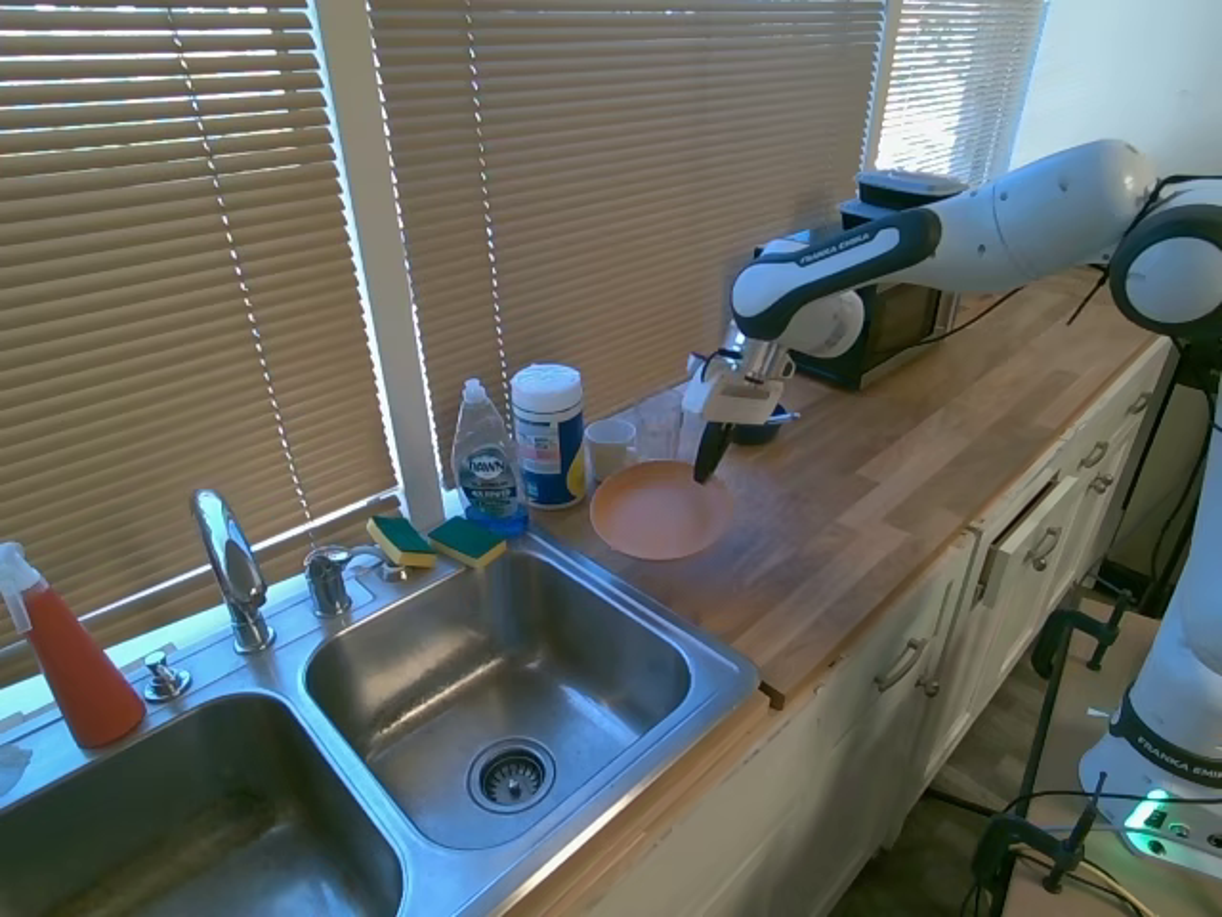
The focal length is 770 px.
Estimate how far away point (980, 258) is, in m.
0.741
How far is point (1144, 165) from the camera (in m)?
0.659
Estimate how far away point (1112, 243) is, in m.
0.695
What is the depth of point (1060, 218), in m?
0.688
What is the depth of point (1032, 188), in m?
0.702
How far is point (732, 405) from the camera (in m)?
1.036
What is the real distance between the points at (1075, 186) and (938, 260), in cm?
12.6
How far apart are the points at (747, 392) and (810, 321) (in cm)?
18.6
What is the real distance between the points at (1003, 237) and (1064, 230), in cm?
5.0
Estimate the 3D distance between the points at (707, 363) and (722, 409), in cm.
7.8
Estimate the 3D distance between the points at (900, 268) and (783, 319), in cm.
13.9
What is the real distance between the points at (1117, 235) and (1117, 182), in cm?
5.0
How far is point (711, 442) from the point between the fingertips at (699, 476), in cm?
6.0
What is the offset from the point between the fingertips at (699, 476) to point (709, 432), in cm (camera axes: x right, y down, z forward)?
0.9, -6.2, -3.3
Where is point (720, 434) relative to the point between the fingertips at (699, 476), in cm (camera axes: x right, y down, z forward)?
2.5, -5.9, -3.5
